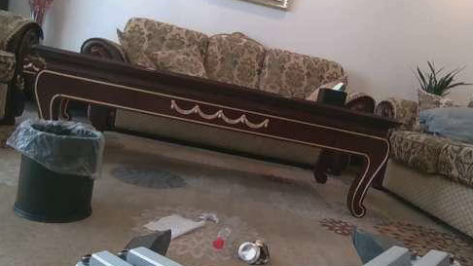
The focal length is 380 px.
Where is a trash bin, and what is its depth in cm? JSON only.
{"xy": [60, 151], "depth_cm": 107.9}
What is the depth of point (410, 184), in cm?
233.2
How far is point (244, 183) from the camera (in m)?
2.105
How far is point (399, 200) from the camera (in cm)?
251.3
